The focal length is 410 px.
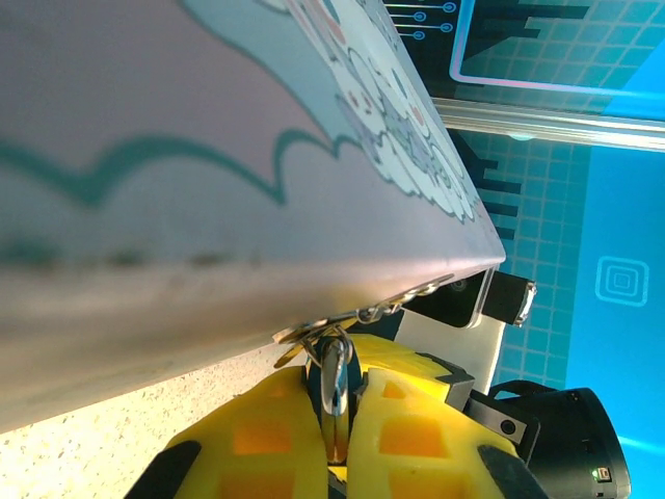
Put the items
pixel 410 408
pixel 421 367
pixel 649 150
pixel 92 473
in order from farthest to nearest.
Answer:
pixel 649 150 → pixel 92 473 → pixel 421 367 → pixel 410 408

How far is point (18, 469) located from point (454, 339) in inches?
7.66

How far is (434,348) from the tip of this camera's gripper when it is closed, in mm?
117

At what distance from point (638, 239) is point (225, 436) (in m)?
0.798

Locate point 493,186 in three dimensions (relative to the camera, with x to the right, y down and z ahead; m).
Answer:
(0.290, -0.113, 0.728)

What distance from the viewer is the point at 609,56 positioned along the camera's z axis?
0.568m

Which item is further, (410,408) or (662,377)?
(662,377)

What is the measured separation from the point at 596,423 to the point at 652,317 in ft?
1.841

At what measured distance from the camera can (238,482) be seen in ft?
0.184

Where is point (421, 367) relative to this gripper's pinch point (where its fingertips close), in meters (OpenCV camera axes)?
(0.031, 0.009, 0.054)

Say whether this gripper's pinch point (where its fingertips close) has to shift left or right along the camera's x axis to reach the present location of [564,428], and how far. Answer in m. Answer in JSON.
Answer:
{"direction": "right", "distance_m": 0.124}

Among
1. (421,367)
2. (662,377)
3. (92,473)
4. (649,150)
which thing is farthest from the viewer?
(649,150)

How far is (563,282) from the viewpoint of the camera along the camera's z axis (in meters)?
0.671

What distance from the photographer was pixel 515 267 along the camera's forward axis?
2.266ft

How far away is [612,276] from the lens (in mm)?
659

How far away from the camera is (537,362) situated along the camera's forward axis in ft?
2.138

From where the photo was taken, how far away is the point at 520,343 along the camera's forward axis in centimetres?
66.3

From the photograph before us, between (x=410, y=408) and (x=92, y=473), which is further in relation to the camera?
(x=92, y=473)

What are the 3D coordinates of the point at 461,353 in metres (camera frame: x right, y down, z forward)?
(0.062, 0.050, 0.194)

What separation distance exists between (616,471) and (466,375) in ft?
0.385

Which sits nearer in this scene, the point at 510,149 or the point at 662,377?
the point at 662,377

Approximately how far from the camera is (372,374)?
87mm

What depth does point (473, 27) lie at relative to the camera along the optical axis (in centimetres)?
57.2

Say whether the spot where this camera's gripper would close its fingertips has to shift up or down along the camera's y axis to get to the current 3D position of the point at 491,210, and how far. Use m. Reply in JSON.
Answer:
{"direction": "up", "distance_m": 0.103}

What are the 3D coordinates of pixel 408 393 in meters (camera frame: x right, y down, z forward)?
(0.015, 0.028, 0.079)

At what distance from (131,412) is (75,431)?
0.040 metres

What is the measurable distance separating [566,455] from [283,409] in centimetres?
20.3
